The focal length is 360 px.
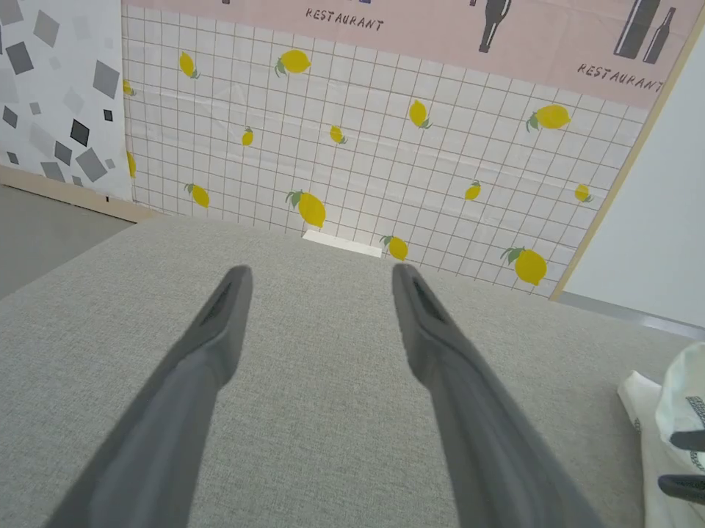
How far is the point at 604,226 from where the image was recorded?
3.626ft

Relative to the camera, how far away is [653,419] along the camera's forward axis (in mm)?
285

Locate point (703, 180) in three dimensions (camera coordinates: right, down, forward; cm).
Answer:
(92.8, -22.1, 101.8)

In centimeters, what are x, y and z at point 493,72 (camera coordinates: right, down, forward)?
(30.7, -42.2, 81.1)

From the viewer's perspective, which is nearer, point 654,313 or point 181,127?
point 181,127

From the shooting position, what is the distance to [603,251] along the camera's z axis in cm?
114.1

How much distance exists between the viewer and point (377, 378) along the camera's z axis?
292 millimetres

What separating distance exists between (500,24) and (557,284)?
2.130 feet

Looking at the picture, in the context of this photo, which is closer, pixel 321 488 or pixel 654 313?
pixel 321 488

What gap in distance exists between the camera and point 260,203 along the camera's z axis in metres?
1.029

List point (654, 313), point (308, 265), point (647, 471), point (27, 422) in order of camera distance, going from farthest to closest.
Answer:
1. point (654, 313)
2. point (308, 265)
3. point (647, 471)
4. point (27, 422)

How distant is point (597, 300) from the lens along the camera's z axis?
1214 millimetres

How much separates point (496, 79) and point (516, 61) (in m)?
0.051

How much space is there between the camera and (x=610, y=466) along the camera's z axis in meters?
0.271

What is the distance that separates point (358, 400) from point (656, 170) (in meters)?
1.152

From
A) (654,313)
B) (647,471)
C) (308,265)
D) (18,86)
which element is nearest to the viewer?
(647,471)

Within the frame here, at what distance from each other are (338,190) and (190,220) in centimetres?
54.5

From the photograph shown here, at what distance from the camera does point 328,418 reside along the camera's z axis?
0.250m

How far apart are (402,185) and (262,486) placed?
839 millimetres

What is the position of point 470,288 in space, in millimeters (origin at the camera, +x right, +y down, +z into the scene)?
(143, 30, 466)

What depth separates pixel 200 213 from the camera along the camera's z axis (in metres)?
1.060

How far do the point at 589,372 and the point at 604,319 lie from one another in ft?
0.500
